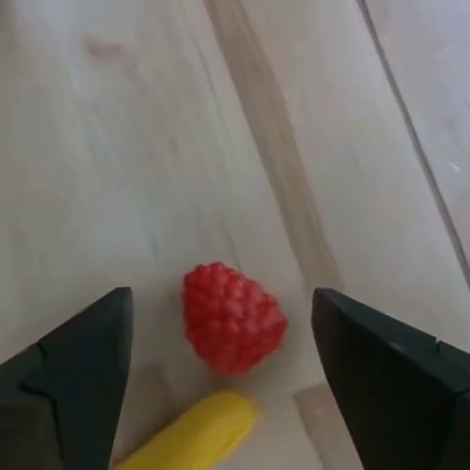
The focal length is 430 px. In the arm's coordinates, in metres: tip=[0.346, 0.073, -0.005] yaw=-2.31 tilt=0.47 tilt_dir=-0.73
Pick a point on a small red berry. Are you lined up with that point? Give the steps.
Small red berry: pixel (233, 317)
Spot straight below the gripper: (235, 305)
Offset right in the picture ≈ -0.002 m
Offset up in the picture ≈ -0.003 m
Picture right, in the arm's axes = (cos(yaw), sin(yaw)) = (cos(-2.31), sin(-2.31)) = (-0.674, -0.739)
Picture up, in the arm's axes = (-sin(yaw), cos(yaw)) = (0.739, -0.674)
Move = offset right × picture right + offset up × picture up = -0.002 × (-0.674, -0.739) + (-0.003) × (0.739, -0.674) = (-0.001, 0.004) m
Target = tip + move = (0.346, 0.073) + (-0.001, 0.004) = (0.345, 0.077) m
Distance to move = √((-0.001)² + 0.004²) = 0.004 m
Lined up (within 0.02 m)? 0.004 < 0.02, so yes
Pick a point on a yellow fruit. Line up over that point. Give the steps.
Yellow fruit: pixel (186, 431)
Spot straight below the gripper: (235, 305)
Offset right in the picture ≈ -0.012 m
Offset up in the picture ≈ -0.030 m
Picture right, in the arm's axes = (cos(yaw), sin(yaw)) = (cos(-2.31), sin(-2.31)) = (-0.674, -0.739)
Picture up, in the arm's axes = (-sin(yaw), cos(yaw)) = (0.739, -0.674)
Move = offset right × picture right + offset up × picture up = -0.012 × (-0.674, -0.739) + (-0.030) × (0.739, -0.674) = (-0.014, 0.029) m
Target = tip + move = (0.346, 0.073) + (-0.014, 0.029) = (0.332, 0.102) m
Distance to move = √((-0.014)² + 0.029²) = 0.032 m
Already lined up (within 0.02 m)? 0.032 ≥ 0.02, so no
